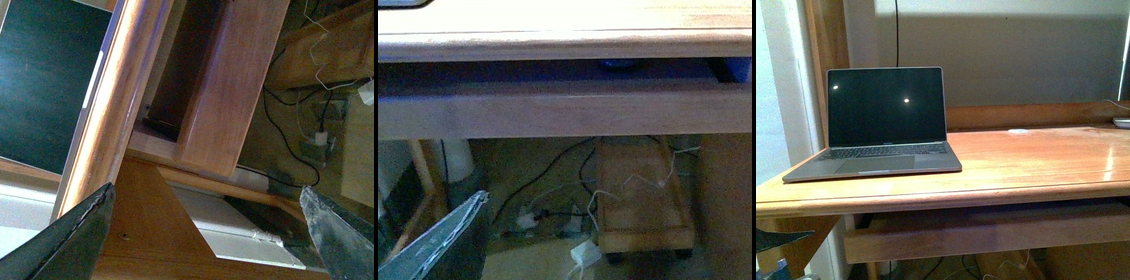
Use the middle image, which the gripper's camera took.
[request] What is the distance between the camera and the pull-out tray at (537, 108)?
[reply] Approx. 368 mm.
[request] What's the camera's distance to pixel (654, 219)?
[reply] Approx. 1029 mm.
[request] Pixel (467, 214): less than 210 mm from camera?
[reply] Yes.
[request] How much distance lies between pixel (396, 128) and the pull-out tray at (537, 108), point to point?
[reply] Approx. 137 mm.
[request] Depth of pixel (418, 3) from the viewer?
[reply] Approx. 439 mm.
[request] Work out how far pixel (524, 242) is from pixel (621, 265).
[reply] Approx. 288 mm.
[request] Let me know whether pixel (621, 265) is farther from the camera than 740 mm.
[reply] Yes.
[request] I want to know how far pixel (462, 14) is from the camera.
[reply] Approx. 403 mm.
